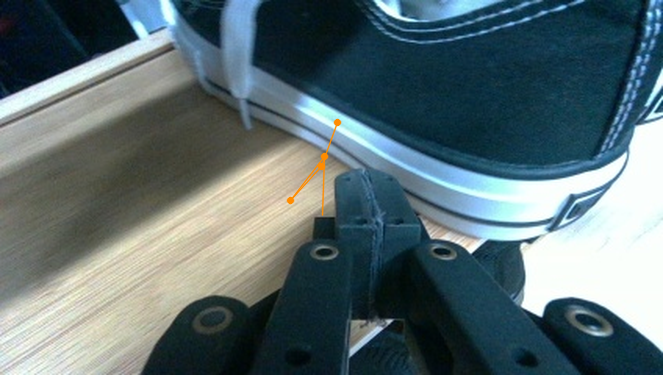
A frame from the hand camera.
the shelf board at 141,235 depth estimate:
13 cm
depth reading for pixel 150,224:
14 cm
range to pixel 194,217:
14 cm
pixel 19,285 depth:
13 cm
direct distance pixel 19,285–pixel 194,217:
7 cm
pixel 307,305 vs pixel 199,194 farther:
pixel 199,194
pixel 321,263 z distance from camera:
7 cm
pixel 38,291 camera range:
13 cm
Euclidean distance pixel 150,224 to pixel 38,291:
5 cm
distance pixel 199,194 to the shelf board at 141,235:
3 cm
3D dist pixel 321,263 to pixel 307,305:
1 cm
